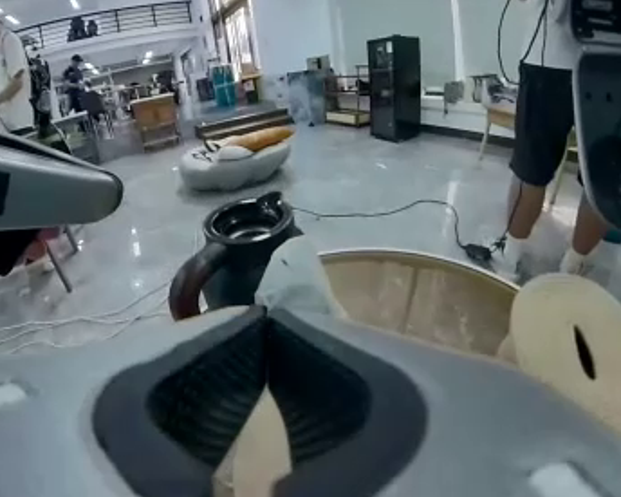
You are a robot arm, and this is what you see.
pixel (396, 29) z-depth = 9 ft
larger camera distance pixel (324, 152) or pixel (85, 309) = pixel (324, 152)
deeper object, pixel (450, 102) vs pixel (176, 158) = pixel (176, 158)
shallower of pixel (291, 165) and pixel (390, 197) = pixel (390, 197)
